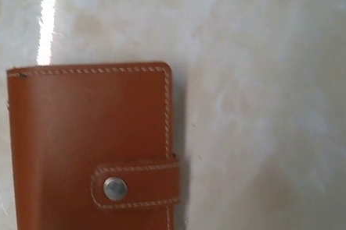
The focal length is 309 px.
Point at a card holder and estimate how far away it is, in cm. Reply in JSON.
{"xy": [93, 177], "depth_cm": 13.1}
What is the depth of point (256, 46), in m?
0.145
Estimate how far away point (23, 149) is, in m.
0.133
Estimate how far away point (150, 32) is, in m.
0.147
